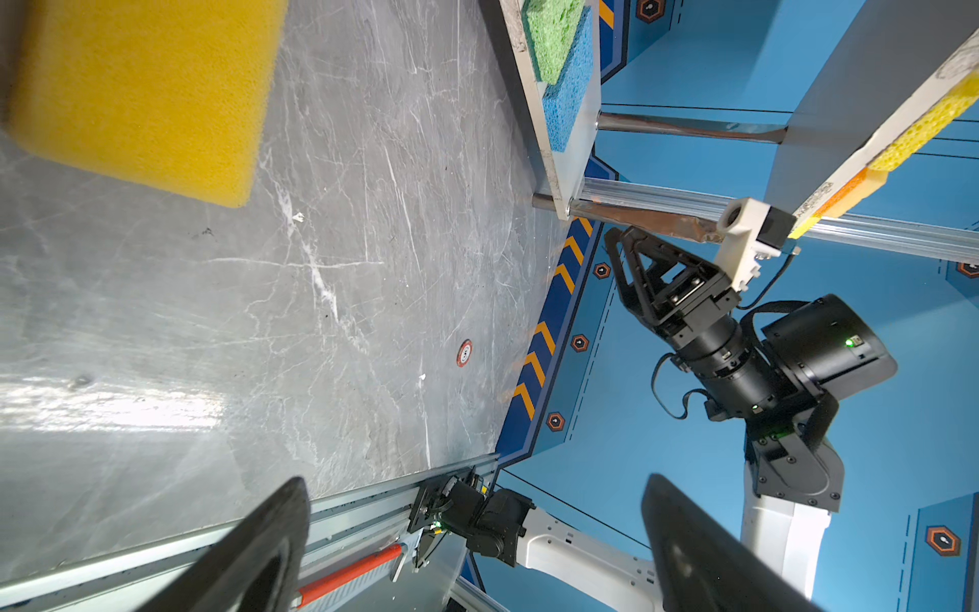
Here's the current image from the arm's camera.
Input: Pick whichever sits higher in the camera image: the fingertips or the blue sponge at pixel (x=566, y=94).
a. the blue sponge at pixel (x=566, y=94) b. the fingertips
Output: a.
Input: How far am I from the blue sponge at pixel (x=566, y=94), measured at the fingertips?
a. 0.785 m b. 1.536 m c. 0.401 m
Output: c.
